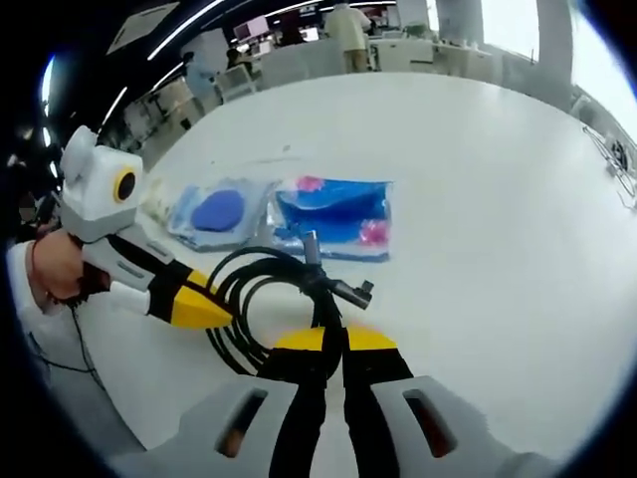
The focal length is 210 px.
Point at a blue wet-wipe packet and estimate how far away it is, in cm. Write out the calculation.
Location: (348, 213)
Endpoints: (268, 214), (390, 222)
Span in the image = √((390 − 268)² + (222 − 214)²) = 122 px
True span ≈ 13.5 cm
Distance = focal length × true span / span in the image = 210 × 13.5 / 122 = 23.2 cm
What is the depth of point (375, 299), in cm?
17.9
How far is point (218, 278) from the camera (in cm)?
22.8
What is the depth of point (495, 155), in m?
0.251
